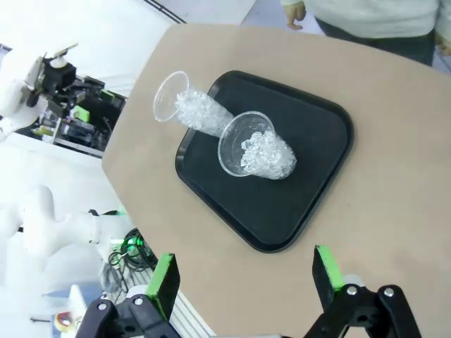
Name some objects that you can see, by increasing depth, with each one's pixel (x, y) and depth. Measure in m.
1. clear plastic cup: [250, 144], 0.374 m
2. black tray: [269, 215], 0.407 m
3. clear plastic cup: [175, 98], 0.432 m

